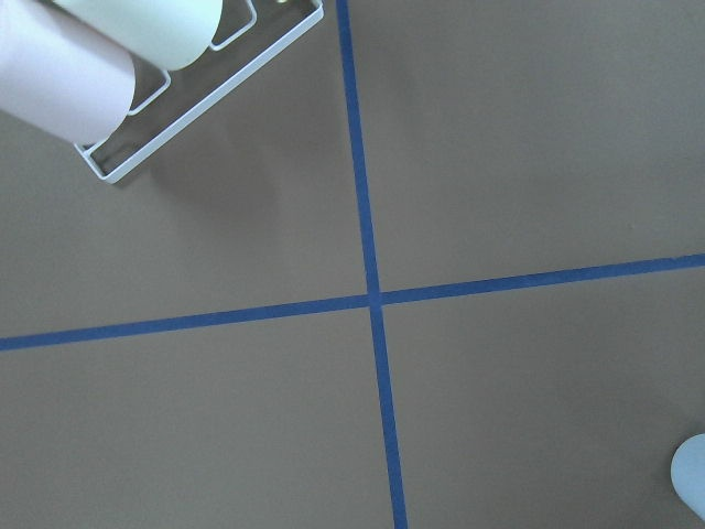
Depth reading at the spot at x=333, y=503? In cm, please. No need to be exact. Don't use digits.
thirty-nine centimetres
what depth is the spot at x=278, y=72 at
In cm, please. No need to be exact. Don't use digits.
forty-two centimetres
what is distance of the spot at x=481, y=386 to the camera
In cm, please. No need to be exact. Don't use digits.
thirty-nine centimetres
